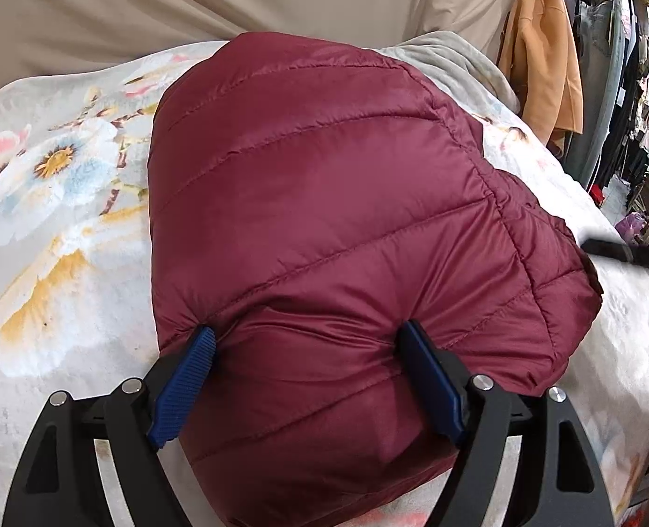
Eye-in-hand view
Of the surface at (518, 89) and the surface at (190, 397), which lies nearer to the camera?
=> From the camera's viewpoint, the closer of the surface at (518, 89) and the surface at (190, 397) is the surface at (190, 397).
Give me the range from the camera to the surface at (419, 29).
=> In camera coordinates, the surface at (419, 29) has a depth of 44.6 centimeters.
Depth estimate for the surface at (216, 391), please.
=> The surface at (216, 391) is at a depth of 9.7 centimeters.
